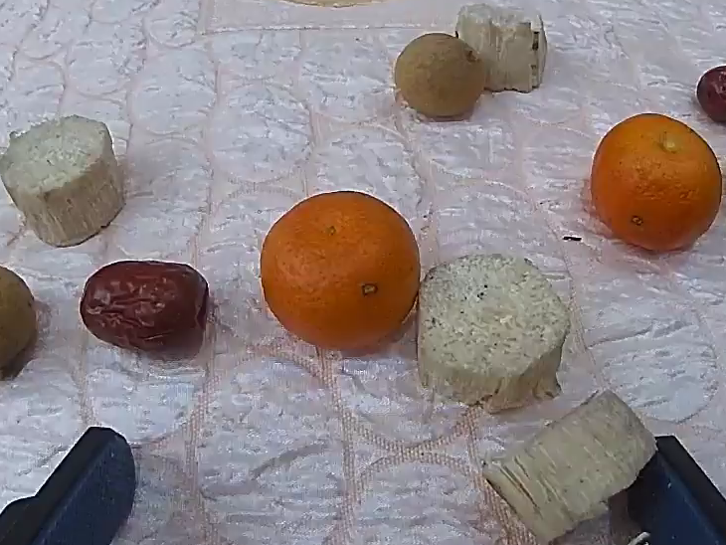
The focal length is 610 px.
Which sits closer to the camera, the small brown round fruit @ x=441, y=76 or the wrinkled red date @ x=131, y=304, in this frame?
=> wrinkled red date
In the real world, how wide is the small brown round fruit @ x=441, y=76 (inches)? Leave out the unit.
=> 1.0
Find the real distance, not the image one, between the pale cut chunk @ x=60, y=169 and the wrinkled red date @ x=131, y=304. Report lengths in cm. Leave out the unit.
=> 4.7
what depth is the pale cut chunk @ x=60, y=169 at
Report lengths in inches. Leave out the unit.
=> 5.3
